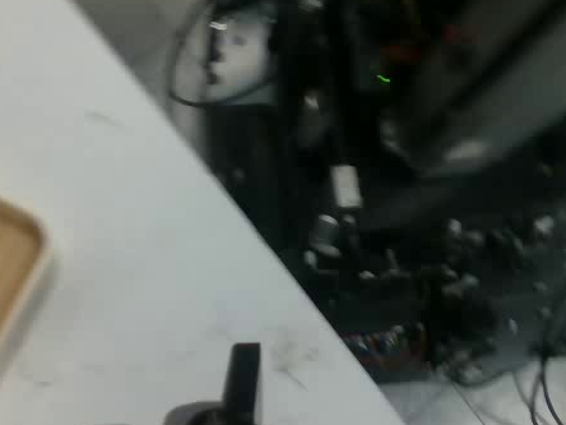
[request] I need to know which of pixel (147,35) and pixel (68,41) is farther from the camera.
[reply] pixel (147,35)
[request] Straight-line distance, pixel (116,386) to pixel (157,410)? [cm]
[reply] 2.7 cm
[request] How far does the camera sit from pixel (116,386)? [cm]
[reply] 44.8 cm
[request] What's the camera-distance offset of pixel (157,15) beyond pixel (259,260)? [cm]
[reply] 88.1 cm
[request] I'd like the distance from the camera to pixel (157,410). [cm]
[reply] 44.8 cm
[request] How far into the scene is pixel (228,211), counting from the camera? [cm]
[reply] 47.9 cm
